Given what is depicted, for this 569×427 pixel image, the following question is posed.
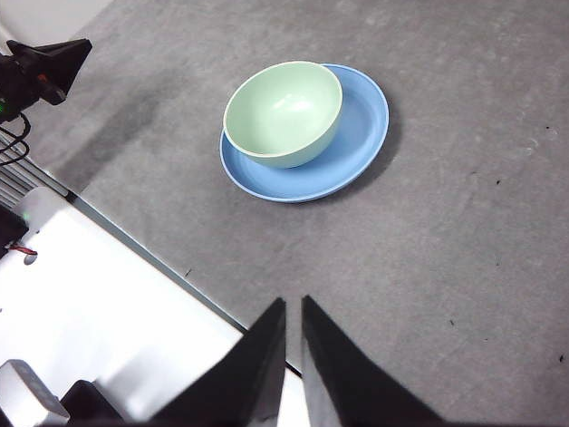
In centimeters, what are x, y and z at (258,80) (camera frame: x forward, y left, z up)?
(48.2, 3.0, 15.7)

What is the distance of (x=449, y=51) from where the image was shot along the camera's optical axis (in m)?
0.491

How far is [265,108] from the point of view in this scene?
497 mm

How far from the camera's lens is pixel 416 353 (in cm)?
34.2

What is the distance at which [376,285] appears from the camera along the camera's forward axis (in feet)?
1.242

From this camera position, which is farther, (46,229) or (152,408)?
(46,229)

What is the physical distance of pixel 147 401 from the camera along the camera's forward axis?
0.385m

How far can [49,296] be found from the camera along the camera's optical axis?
47.5 cm

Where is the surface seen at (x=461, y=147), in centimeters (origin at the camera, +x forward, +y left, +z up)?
(42.3, -18.4, 6.9)

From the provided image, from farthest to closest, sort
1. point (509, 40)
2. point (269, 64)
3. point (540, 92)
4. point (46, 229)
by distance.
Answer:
point (269, 64), point (46, 229), point (509, 40), point (540, 92)

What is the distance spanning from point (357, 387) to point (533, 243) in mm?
351

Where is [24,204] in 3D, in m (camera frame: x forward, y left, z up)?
(0.564, 0.353, 0.012)

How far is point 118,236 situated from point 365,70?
36.9 cm

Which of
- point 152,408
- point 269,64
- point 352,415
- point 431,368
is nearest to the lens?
point 352,415

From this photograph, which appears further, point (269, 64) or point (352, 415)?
point (269, 64)

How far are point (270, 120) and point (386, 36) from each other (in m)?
0.194

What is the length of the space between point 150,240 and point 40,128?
0.323 meters

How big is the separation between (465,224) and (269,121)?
25.2 centimetres

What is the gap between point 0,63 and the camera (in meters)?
0.432

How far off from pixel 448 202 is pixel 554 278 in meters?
0.109

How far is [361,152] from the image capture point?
44.9 cm

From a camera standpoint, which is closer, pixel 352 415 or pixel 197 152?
pixel 352 415

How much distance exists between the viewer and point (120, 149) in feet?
1.869
